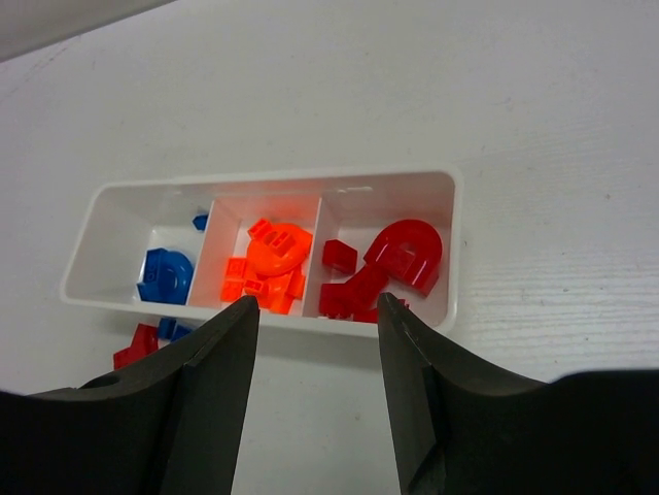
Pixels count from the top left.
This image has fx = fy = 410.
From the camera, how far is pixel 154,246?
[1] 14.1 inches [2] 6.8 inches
[1] 14.1 inches
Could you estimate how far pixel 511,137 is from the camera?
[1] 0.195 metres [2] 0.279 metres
[2] 0.279 metres
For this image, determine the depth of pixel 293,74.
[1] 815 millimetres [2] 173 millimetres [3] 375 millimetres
[3] 375 millimetres
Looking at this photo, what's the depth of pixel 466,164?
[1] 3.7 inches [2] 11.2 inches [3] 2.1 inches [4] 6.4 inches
[2] 11.2 inches
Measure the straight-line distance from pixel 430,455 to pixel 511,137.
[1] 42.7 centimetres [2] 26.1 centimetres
[2] 26.1 centimetres
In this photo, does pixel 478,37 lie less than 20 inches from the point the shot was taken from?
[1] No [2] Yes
[2] Yes
